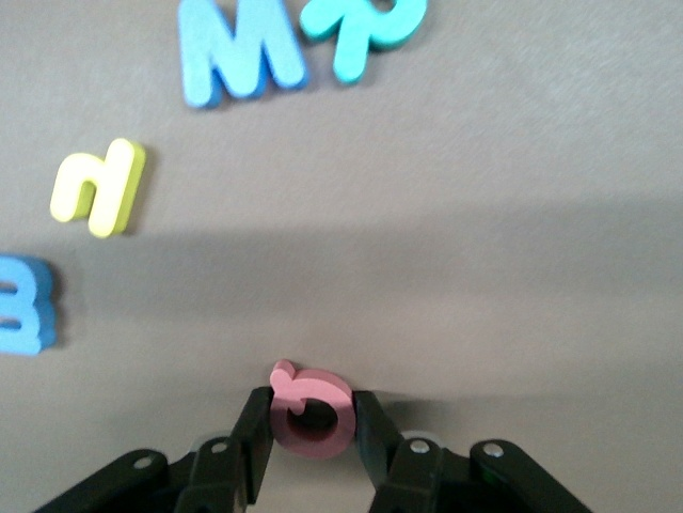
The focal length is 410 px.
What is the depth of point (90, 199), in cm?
14.3
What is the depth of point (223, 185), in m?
0.140
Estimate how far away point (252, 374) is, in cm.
15.3
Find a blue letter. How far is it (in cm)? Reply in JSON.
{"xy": [215, 58], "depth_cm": 12.4}
